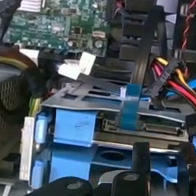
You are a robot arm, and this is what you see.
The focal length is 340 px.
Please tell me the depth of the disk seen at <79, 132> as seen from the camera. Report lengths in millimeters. About 235mm.
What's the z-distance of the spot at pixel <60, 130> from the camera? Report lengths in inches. About 9.3in.
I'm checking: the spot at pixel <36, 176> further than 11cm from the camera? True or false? True.
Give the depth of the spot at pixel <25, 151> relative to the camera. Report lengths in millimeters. About 243mm.
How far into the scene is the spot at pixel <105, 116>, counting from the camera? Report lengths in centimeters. About 23.9cm.
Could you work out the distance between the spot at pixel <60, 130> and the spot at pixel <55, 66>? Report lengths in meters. About 0.099m.
